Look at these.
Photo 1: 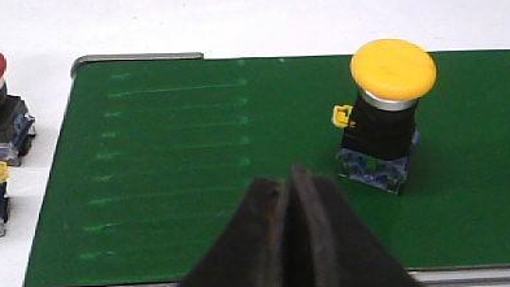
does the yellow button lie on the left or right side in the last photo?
right

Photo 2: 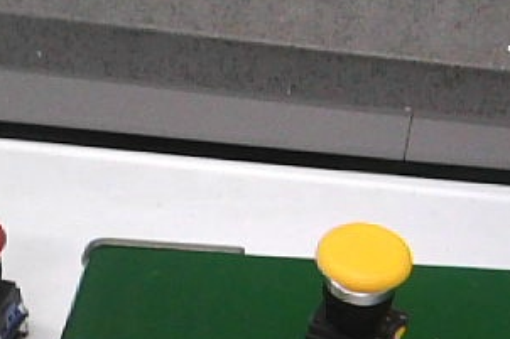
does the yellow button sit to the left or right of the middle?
right

